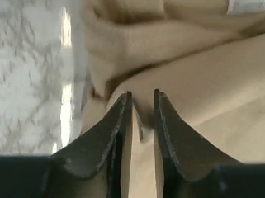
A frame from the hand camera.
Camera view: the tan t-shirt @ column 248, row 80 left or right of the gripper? right
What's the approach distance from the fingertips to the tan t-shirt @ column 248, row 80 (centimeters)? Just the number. 2.7
